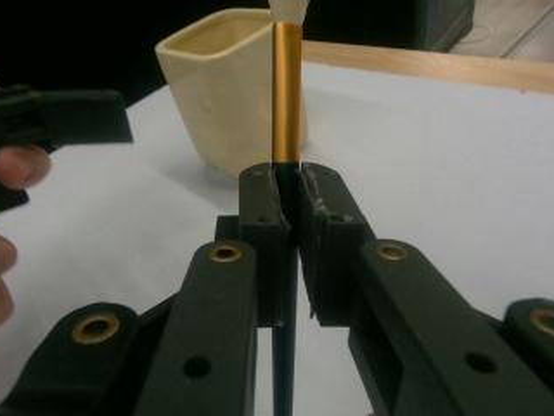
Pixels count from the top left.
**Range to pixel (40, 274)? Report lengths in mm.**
288 mm

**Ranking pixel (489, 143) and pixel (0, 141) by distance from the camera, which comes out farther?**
Pixel (489, 143)

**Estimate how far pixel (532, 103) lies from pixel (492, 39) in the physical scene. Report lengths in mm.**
2034 mm

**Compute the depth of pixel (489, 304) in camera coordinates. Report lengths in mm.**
201 mm

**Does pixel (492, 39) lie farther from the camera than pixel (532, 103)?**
Yes

